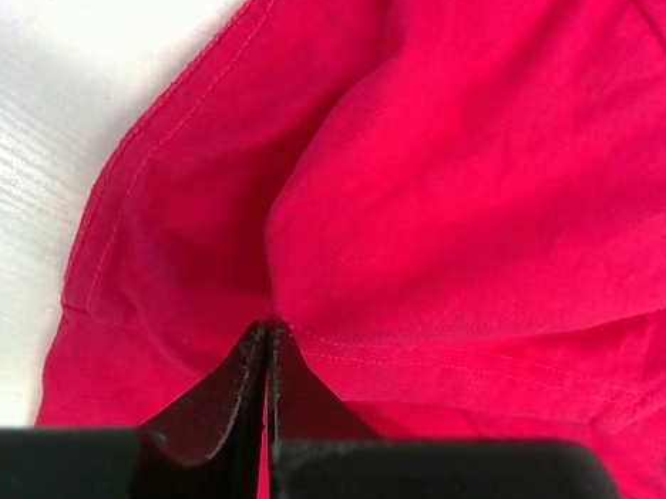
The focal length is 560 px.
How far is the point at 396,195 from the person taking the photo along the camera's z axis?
17.5cm

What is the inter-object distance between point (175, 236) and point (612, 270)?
6.04 inches

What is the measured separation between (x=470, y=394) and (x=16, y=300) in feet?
0.526

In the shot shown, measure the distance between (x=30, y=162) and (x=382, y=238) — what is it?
10.6 cm

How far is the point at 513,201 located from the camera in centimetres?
19.1

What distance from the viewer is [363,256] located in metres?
0.175

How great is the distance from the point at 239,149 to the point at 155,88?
1.15 inches

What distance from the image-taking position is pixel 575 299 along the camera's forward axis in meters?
0.202

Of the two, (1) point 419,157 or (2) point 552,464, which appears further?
(1) point 419,157

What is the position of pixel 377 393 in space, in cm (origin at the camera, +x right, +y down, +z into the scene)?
(1.6, 5.1, 19.8)

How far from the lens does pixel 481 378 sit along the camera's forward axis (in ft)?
0.682

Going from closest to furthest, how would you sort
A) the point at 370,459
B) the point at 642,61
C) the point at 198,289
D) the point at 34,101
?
the point at 370,459 → the point at 34,101 → the point at 198,289 → the point at 642,61

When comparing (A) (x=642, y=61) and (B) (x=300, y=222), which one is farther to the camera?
(A) (x=642, y=61)

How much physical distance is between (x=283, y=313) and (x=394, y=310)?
0.036 m

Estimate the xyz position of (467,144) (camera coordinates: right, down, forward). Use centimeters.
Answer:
(4.2, -3.3, 17.9)

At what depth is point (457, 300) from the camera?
185mm

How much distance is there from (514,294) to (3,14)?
0.570 ft

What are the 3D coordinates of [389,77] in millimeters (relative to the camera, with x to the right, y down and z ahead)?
(16, -49, 162)

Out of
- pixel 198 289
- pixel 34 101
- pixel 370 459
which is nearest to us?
pixel 370 459

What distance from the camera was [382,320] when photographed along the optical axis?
0.180 m

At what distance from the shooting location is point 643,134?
20.0 cm

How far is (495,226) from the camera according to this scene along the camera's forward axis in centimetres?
19.1
